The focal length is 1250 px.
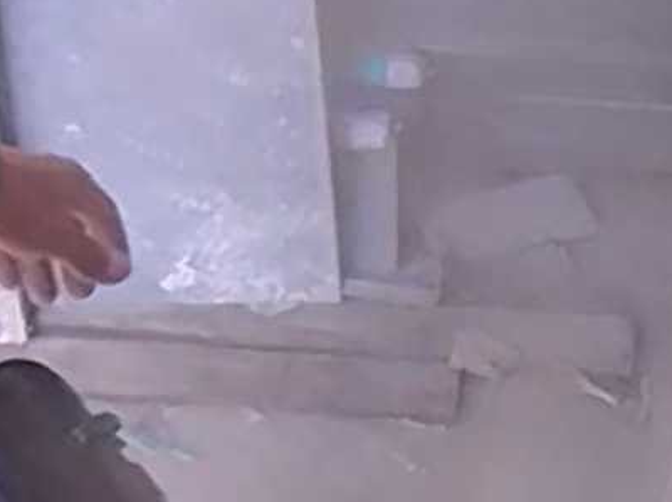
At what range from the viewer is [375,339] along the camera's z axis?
5.274 ft

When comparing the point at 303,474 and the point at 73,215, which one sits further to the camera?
the point at 303,474

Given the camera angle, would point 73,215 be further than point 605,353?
No

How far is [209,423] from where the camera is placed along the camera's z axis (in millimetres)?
1584

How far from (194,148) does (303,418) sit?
36.7 centimetres

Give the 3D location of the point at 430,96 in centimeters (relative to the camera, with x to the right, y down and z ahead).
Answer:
(12.0, -19.5, 157.0)

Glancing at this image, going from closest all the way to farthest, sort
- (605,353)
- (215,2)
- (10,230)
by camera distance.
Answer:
1. (10,230)
2. (215,2)
3. (605,353)

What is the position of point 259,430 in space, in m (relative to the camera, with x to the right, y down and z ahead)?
(-0.094, 0.223, 1.579)

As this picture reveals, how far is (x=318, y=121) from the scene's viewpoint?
1500 mm

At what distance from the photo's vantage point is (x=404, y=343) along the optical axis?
1.600 meters

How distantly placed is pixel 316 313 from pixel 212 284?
138mm

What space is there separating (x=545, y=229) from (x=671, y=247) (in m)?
0.168

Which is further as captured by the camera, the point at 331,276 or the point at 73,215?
the point at 331,276

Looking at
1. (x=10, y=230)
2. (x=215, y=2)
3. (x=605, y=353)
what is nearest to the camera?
(x=10, y=230)

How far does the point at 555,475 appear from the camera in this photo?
150.0 centimetres

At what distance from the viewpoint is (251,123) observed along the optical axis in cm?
148.8

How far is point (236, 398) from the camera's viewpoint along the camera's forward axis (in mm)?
1603

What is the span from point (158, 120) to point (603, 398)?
2.101ft

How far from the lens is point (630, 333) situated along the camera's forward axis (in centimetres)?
159.9

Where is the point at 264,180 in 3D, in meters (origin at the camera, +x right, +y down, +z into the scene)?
(-0.085, -0.085, 1.517)

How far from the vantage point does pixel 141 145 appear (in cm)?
150.3

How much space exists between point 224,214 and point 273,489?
0.337 meters

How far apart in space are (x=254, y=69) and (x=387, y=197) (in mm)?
252
